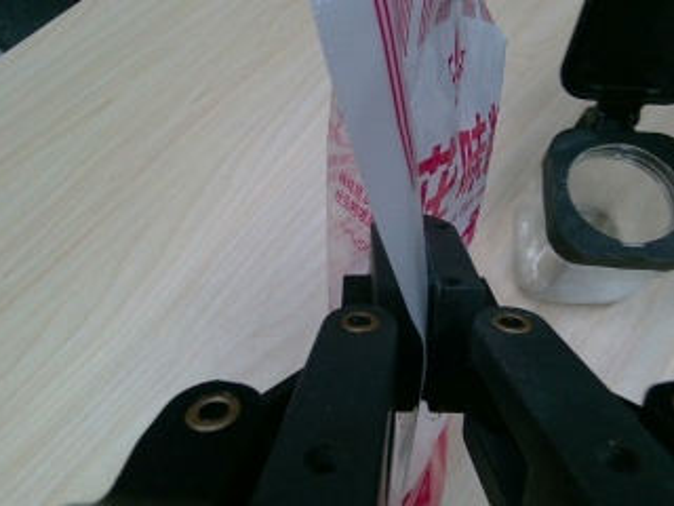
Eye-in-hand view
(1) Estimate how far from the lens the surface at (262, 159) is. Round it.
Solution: Depth: 34 cm.
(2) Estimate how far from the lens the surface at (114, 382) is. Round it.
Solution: Depth: 29 cm.
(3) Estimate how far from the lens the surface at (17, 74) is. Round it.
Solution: Depth: 40 cm.
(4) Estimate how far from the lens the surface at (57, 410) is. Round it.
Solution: Depth: 28 cm.
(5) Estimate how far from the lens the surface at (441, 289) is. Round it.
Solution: Depth: 8 cm.
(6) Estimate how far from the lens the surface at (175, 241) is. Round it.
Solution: Depth: 32 cm.
